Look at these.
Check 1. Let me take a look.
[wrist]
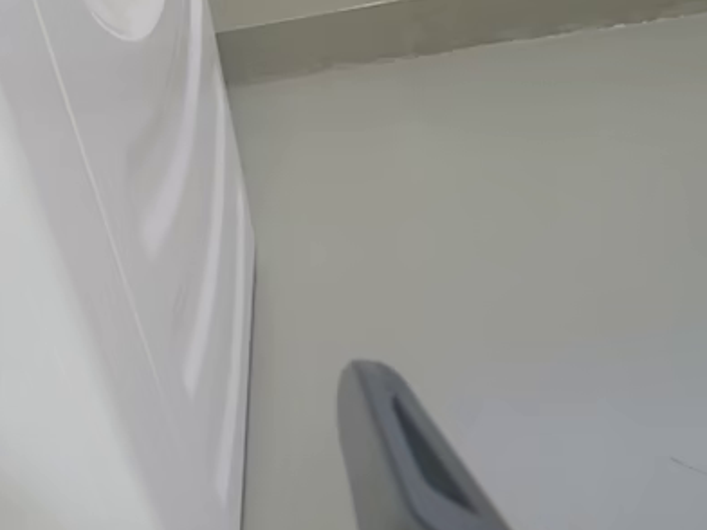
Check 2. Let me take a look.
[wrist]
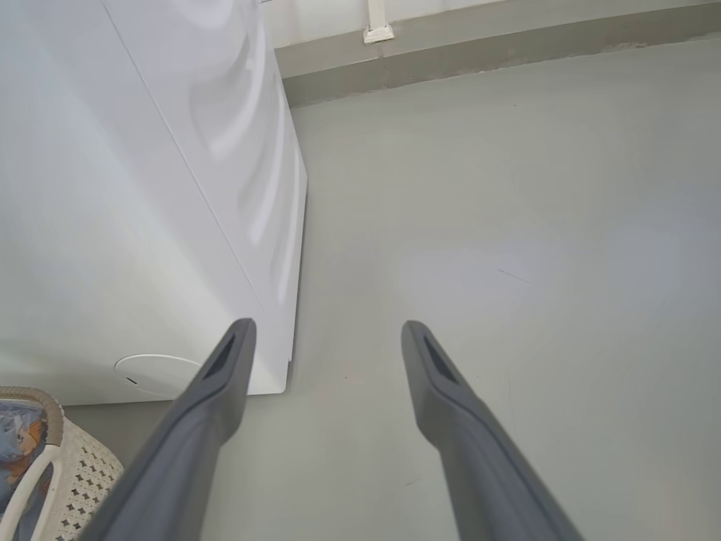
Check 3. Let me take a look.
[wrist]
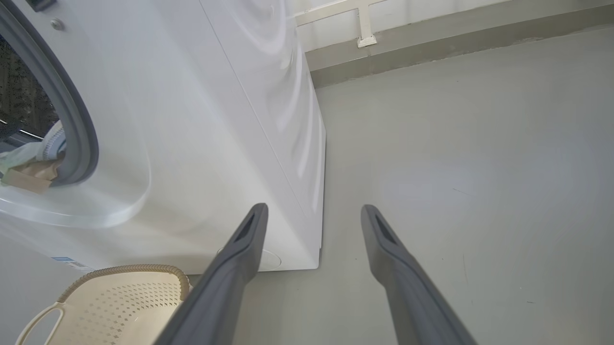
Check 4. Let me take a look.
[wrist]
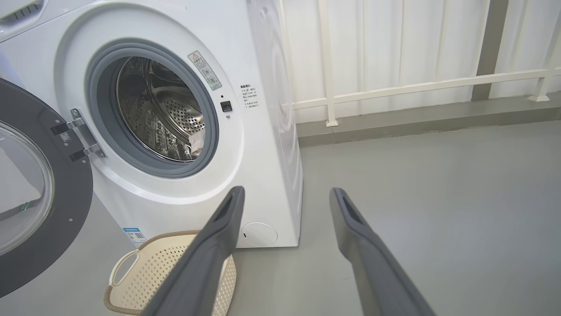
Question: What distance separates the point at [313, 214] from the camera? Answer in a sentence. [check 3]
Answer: I'd say 418 mm.

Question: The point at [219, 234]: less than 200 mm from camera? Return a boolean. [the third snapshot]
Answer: false

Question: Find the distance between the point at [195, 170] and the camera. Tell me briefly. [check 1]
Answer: Close to 515 mm.

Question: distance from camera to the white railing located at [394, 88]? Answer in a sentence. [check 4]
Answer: I'd say 1142 mm.

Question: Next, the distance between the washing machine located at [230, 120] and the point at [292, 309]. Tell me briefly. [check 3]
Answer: 334 mm

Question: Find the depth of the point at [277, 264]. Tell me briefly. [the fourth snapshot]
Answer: 611 mm.

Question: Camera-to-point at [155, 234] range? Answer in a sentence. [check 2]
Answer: The camera is 202 mm from the point at [155, 234].

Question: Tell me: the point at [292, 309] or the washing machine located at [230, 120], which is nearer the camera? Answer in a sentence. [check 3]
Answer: That would be the washing machine located at [230, 120].

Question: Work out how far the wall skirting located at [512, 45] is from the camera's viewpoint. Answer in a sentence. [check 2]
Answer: I'd estimate 791 mm.

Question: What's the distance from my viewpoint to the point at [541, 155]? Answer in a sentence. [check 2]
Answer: That's 612 mm.

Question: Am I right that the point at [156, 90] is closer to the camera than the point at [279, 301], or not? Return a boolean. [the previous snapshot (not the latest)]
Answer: true

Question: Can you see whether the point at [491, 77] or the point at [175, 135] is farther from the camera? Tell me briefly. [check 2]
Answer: Farther: the point at [491, 77]

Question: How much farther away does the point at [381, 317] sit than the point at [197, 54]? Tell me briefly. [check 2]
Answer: Something like 204 mm.

